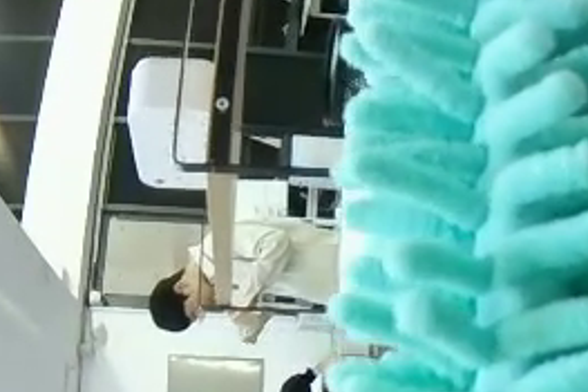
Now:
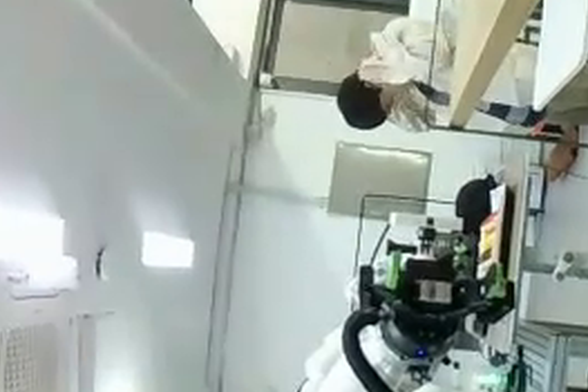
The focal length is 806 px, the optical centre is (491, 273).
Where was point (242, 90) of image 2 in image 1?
[73, 309]
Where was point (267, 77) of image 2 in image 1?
[96, 294]
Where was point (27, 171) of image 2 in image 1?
out of view
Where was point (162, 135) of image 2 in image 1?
out of view
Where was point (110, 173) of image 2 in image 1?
out of view
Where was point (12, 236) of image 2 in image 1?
out of view
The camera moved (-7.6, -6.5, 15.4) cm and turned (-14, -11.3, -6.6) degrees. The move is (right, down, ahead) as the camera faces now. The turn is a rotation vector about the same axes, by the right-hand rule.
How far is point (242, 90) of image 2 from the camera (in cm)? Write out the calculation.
Match in image 1: (73, 309)
Lens distortion: too large to triangulate
Depth by eye ≈ 530.5 cm
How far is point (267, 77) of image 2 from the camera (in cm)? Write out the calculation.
Match in image 1: (96, 294)
Lens distortion: too large to triangulate
Depth by eye ≈ 545.4 cm
